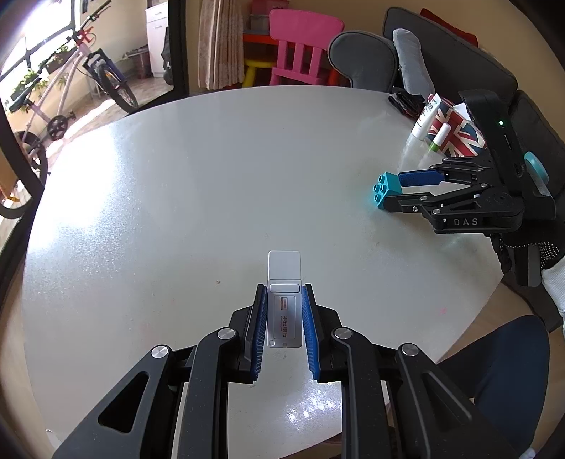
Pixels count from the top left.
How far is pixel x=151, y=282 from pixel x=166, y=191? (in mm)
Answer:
My estimate is 106 millimeters.
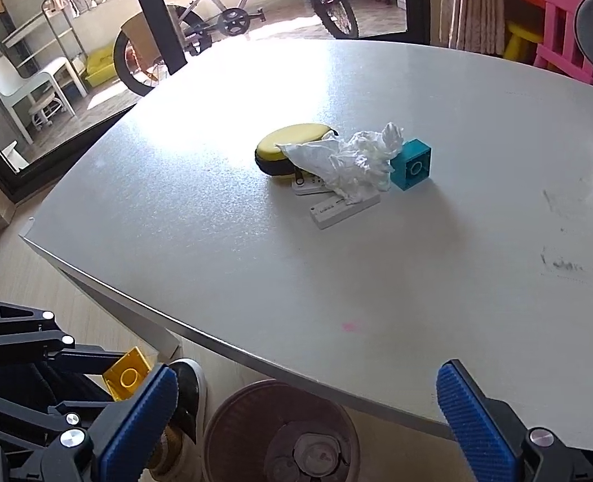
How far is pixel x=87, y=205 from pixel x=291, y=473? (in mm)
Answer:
My estimate is 540 millimeters.
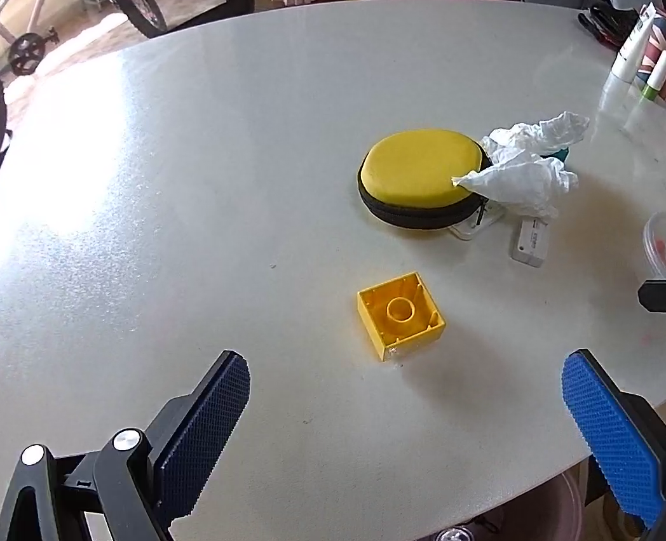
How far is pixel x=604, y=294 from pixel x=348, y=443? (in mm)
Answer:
My estimate is 174 millimeters.
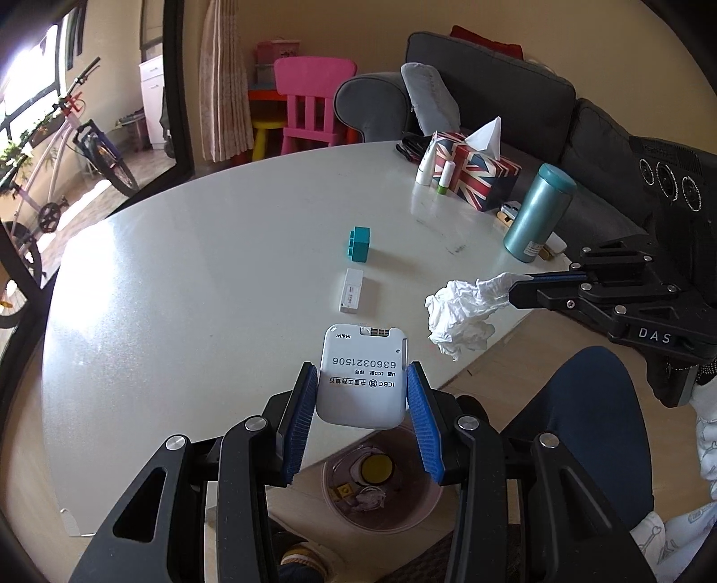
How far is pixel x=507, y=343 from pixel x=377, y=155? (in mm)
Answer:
My estimate is 720 millimeters.
